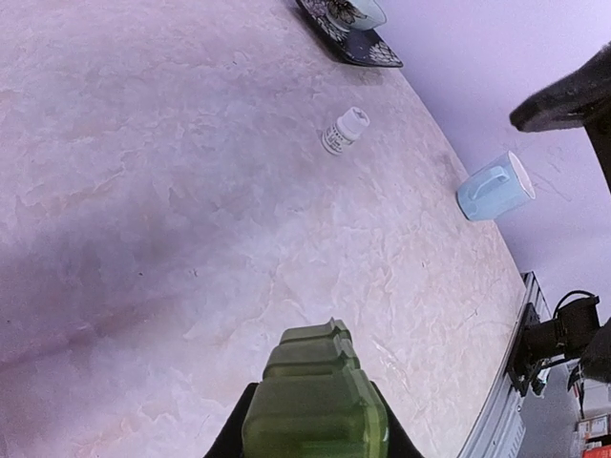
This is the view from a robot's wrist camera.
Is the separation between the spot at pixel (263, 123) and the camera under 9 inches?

no

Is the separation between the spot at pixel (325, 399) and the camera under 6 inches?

yes

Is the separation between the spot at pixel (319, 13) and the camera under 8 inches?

no

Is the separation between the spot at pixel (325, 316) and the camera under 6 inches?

no

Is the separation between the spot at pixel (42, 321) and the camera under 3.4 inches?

no

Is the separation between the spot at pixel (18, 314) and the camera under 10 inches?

yes

